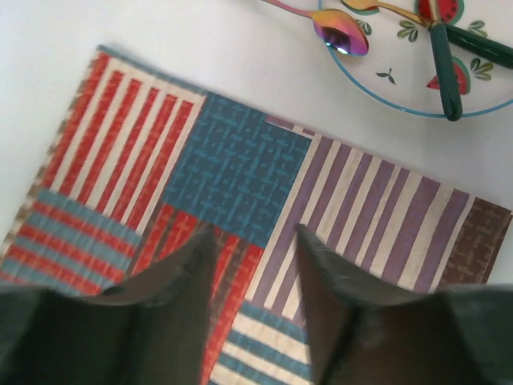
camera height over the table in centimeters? 27.2 cm
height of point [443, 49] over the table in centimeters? 1.9 cm
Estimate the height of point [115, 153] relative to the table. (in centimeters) 0.0 cm
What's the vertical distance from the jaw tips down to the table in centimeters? 12.2 cm
